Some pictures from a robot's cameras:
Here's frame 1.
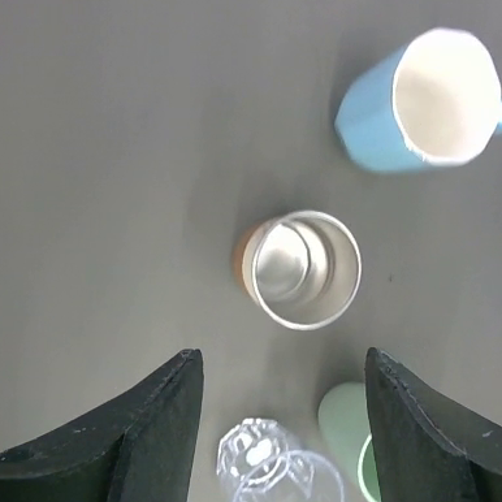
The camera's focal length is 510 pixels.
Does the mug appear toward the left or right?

Right

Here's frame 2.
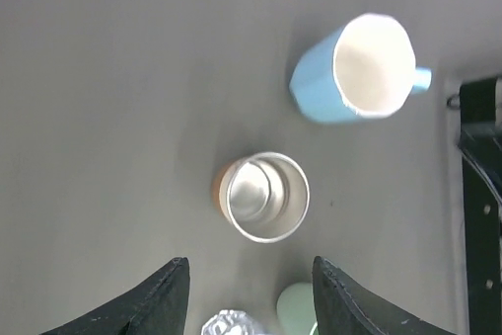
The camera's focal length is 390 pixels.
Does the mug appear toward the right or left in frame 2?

Right

